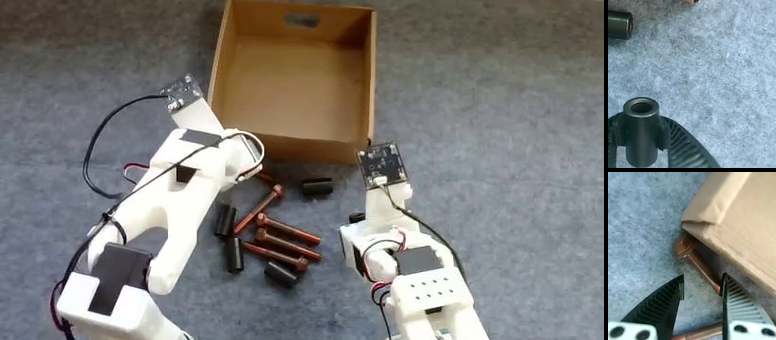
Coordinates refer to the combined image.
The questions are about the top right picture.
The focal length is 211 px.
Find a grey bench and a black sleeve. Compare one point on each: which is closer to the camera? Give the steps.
Grey bench: pixel (738, 63), depth ≈ 15.0 cm
Black sleeve: pixel (640, 134), depth ≈ 10.7 cm
Compare the depths: 10.7 < 15.0
Answer: black sleeve
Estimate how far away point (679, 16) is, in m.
0.152
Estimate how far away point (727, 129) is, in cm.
14.5
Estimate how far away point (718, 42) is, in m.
0.151
